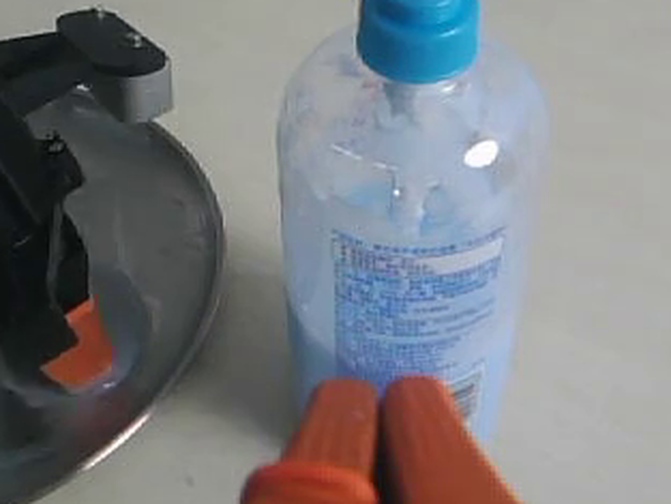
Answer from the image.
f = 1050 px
- pixel <331, 264> camera depth: 33.8 centimeters
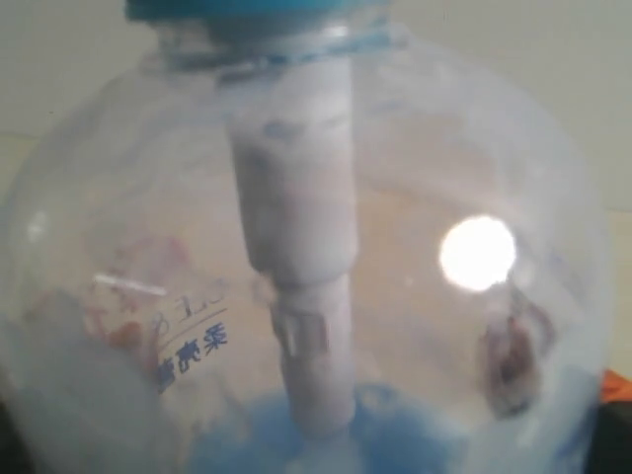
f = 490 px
- pixel <515, 123> camera depth: 40.1 centimeters
